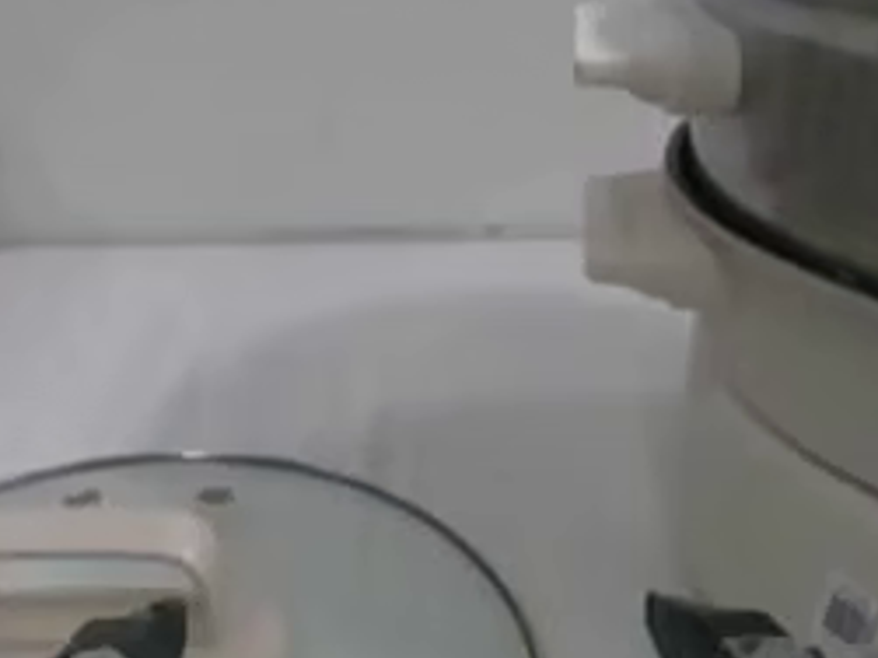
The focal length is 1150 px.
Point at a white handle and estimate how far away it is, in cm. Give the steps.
Position in the image: (655, 50)
Edges: (575, 50), (739, 50)
Apparent size = 739 − 575 = 164 px
Actual size ≈ 4.5 cm
Depth = focal length × actual size / apparent size = 1150 × 4.5 / 164 = 31.6 cm
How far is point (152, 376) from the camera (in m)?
0.580
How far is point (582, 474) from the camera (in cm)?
48.2
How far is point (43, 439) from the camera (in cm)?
53.2
